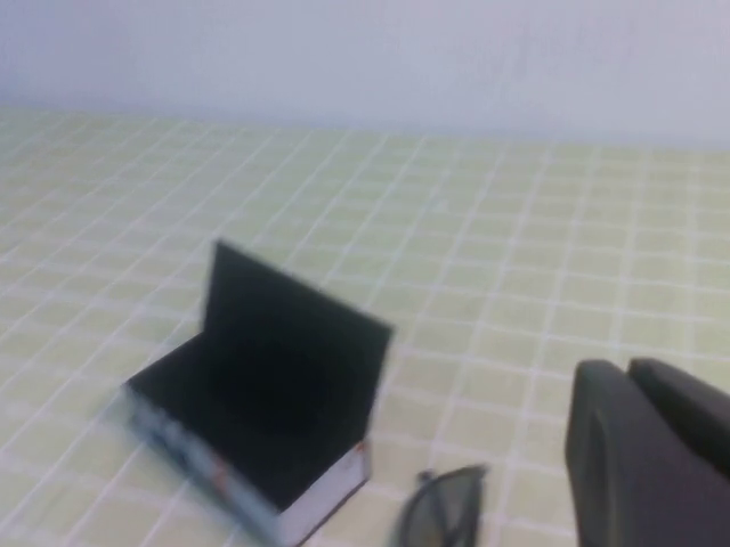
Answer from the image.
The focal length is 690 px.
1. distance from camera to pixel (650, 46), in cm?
The depth is 69.7 cm.
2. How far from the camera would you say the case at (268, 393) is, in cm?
Roughly 45.2 cm.
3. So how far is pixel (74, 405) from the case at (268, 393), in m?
Roughly 0.179 m.
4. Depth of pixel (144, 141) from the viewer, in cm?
Its depth is about 93.0 cm.
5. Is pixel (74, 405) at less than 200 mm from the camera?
no
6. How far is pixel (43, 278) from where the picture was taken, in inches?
Looks like 27.0 in.
